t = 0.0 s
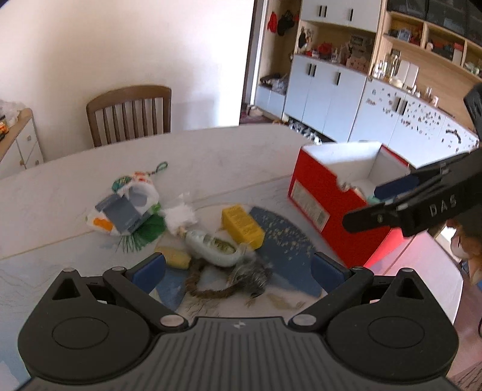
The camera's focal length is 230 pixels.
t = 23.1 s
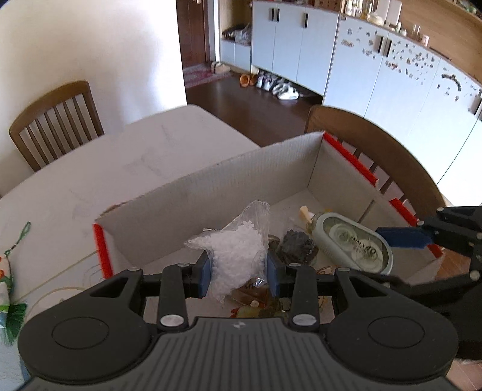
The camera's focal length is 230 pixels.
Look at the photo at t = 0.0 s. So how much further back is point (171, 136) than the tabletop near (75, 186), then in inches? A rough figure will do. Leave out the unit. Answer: 8
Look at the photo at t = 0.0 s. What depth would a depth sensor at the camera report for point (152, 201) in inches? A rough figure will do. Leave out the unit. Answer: 12
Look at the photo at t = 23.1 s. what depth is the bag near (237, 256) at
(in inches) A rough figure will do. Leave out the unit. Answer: 6
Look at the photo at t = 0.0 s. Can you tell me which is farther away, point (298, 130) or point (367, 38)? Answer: point (298, 130)
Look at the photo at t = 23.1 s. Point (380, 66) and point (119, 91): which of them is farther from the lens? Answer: point (380, 66)
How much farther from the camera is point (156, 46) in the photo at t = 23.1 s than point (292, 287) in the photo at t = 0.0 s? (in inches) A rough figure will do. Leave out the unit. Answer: 24
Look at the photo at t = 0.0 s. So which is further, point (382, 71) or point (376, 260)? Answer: point (382, 71)
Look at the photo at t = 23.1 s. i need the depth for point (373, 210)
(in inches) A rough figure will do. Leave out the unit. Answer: 9
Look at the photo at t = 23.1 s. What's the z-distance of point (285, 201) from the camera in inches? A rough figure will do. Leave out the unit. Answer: 13
